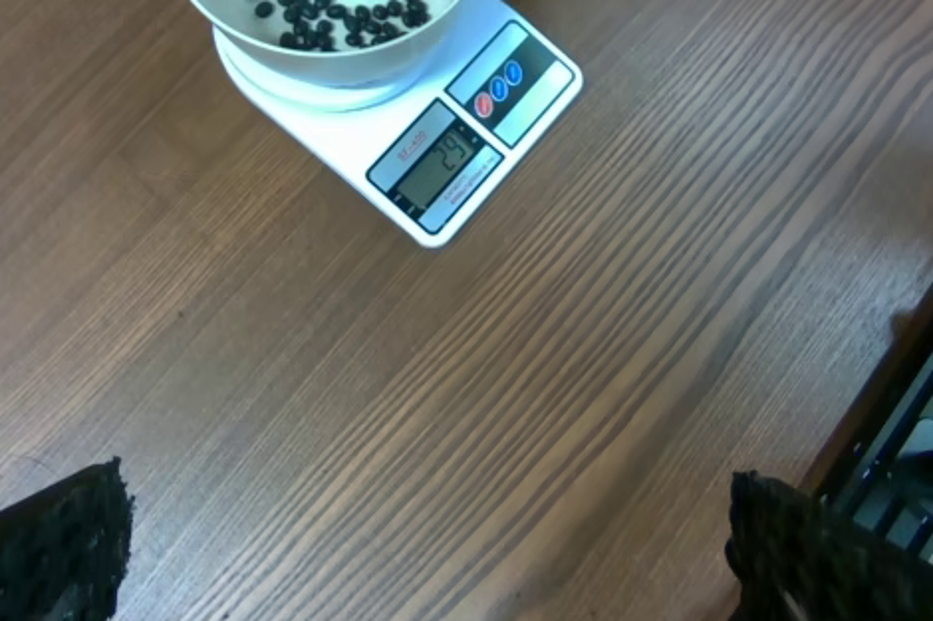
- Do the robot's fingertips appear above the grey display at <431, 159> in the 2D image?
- No.
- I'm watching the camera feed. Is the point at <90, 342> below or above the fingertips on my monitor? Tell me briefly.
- In the image, the point at <90, 342> is above the fingertips.
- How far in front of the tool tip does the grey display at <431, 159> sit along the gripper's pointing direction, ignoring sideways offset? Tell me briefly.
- About 30.3 centimeters.
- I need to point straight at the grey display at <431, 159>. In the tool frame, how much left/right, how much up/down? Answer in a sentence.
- The sideways and vertical offset from the gripper's axis to the grey display at <431, 159> is 0.7 centimeters left and 3.4 centimeters down.
